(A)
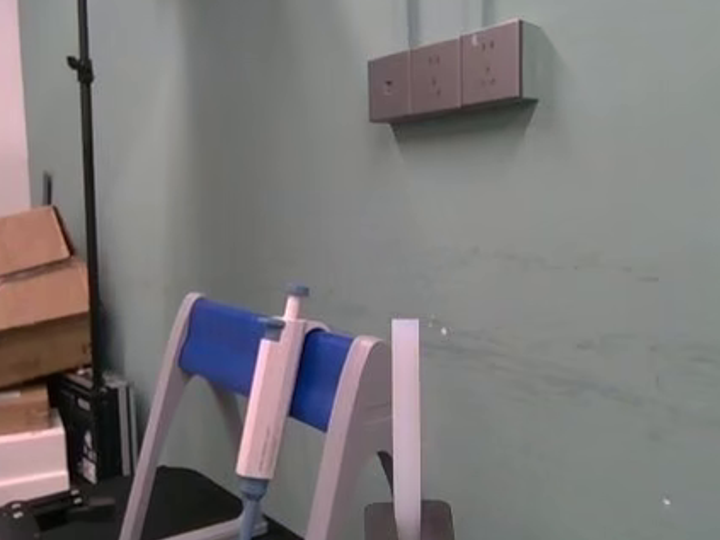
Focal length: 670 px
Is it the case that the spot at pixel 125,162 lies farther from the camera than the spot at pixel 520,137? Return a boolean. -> true
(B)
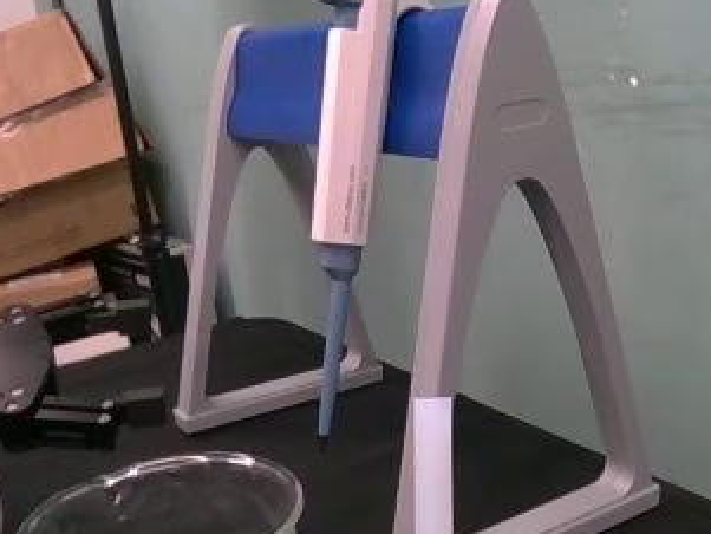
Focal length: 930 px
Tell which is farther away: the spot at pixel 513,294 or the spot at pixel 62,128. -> That's the spot at pixel 62,128.
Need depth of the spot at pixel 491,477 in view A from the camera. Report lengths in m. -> Its depth is about 0.86 meters.
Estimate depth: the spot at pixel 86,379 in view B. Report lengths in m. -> 0.80 meters or so.
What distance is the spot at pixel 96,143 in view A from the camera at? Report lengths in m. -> Estimated at 1.88 meters.
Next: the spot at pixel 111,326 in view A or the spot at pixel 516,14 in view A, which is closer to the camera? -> The spot at pixel 516,14 in view A is closest.
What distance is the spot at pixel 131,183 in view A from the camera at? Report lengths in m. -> I'd say 1.71 meters.
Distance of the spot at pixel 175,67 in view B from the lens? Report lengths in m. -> About 1.74 meters.
